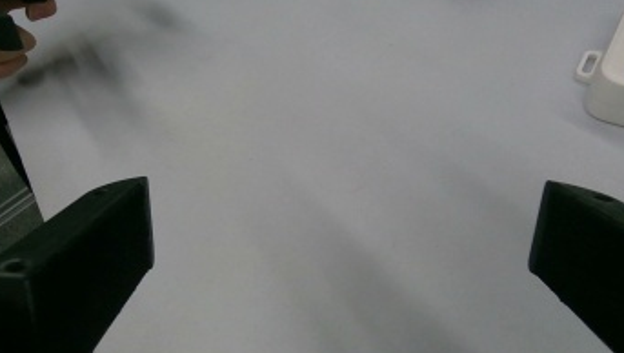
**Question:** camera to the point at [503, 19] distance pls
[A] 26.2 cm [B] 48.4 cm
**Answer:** [A] 26.2 cm

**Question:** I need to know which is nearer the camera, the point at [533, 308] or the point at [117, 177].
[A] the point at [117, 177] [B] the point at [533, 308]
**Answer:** [B] the point at [533, 308]

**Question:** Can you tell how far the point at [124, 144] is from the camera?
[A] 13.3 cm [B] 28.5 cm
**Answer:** [B] 28.5 cm

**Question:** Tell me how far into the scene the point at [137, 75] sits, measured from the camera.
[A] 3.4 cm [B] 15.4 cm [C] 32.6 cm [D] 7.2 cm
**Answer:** [C] 32.6 cm

